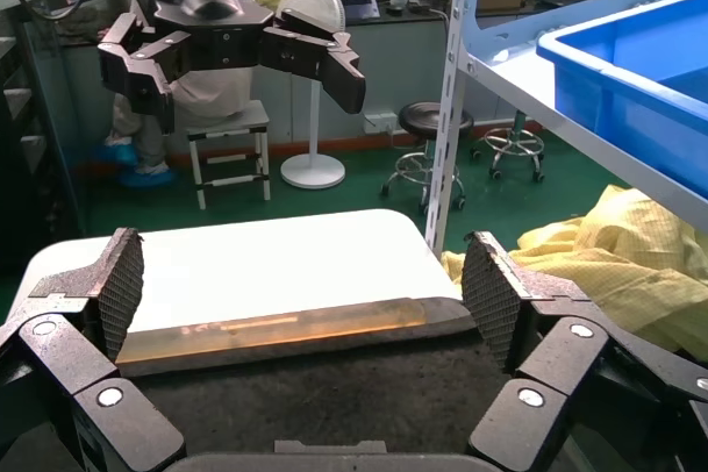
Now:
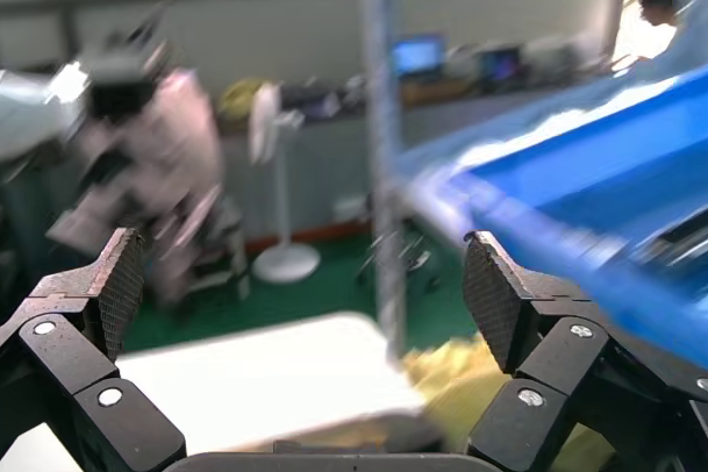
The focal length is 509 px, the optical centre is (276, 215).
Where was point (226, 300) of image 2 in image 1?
[249, 196]
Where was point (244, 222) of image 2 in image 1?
[270, 127]
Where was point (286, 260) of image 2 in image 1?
[311, 169]
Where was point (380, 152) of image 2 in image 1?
[455, 26]
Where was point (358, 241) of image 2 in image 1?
[387, 155]
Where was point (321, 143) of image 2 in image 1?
[358, 49]
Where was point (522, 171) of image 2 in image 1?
[627, 42]
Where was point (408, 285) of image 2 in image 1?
hidden
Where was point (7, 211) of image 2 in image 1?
[36, 87]
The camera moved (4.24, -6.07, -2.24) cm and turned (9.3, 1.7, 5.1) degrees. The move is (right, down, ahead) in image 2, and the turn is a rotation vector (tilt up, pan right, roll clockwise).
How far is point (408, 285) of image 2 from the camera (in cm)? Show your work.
In image 1: hidden, so can't triangulate
Estimated depth ≈ 236.5 cm
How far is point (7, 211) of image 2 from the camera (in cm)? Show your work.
In image 1: (36, 87)
Lens distortion: small
Without the rotation = (36, 87) rotated by (-9.3, -1.7, -5.1) degrees = (17, 193)
Parallax in y = 193 − 211 = -18 px
Pixels from centre = 193 − 215 = -22 px
Depth = (focal length × move down − pixels from centre × move ahead) / parallax = (509 × (-6.07) − (-22) × (-2.24)) / (-18) = (-3089.63 − 49.28) / (-18) = -3138.91 / (-18) = 174.4 cm
